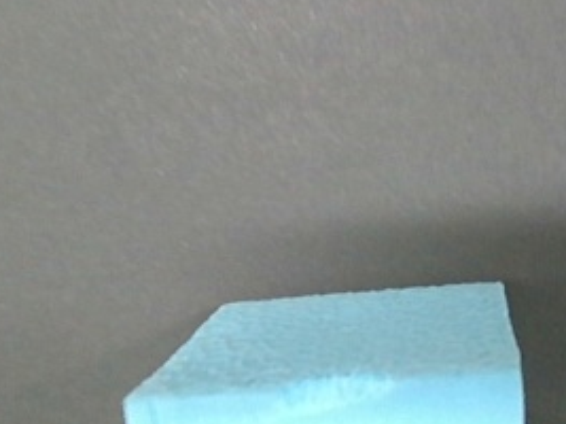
Measured point to point, the surface at <145, 361> and the surface at <94, 162> are 4 cm apart.
Seen from the camera, the surface at <94, 162> lies at a depth of 19 cm.
When the surface at <5, 304> and the surface at <478, 81> are compared by camera distance, the farther is the surface at <5, 304>.
The estimated depth of the surface at <155, 266> from the camera is 18 cm.
